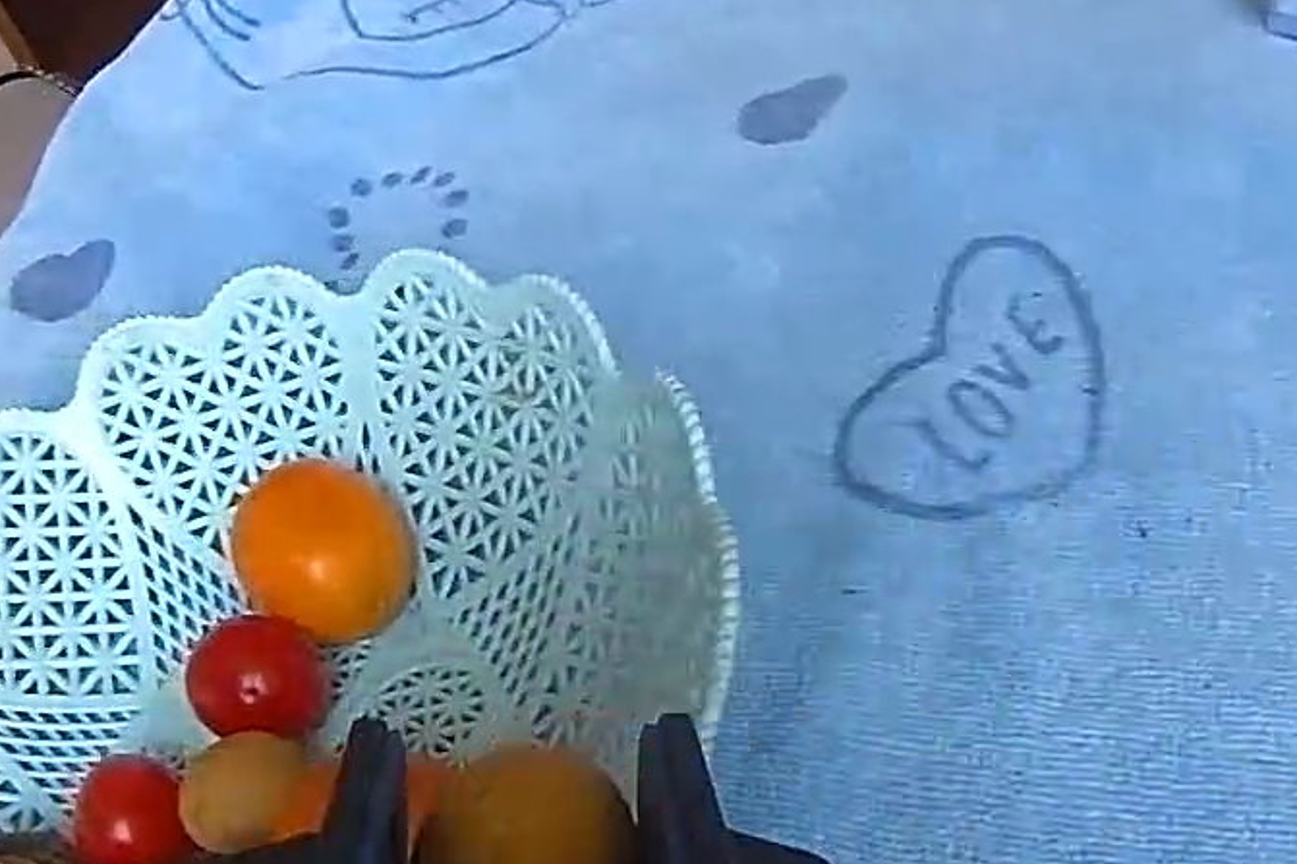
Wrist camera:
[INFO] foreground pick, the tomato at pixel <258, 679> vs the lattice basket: tomato
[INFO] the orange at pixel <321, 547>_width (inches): 1.6
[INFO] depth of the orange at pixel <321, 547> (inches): 9.6
